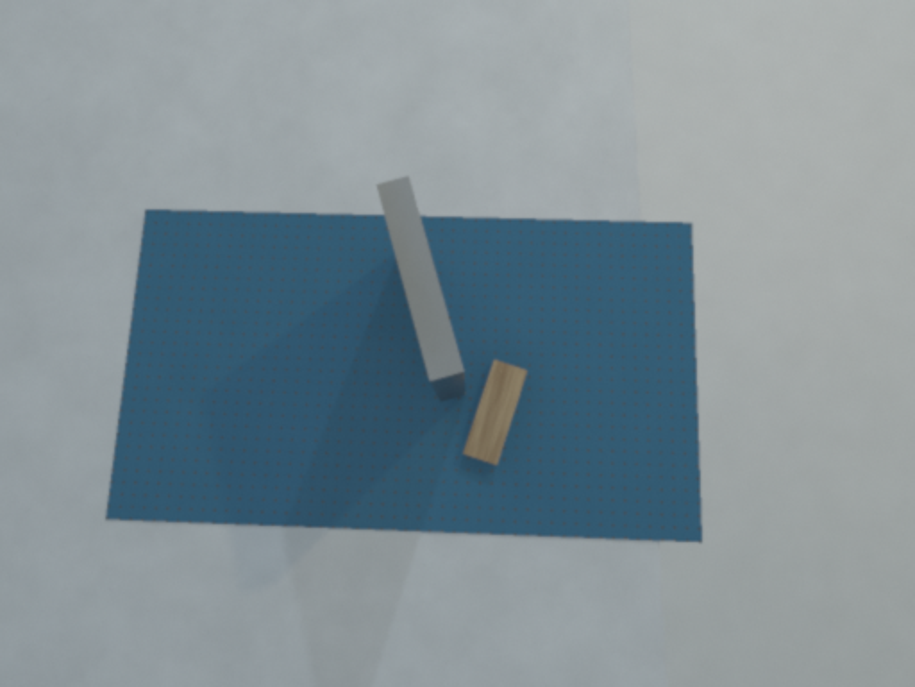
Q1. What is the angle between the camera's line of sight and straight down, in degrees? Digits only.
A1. 11

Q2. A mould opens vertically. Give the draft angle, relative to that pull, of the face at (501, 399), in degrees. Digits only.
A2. 90

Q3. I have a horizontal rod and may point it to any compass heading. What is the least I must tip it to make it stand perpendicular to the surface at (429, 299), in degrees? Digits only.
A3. 90

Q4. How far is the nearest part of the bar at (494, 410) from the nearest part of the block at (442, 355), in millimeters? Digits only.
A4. 14

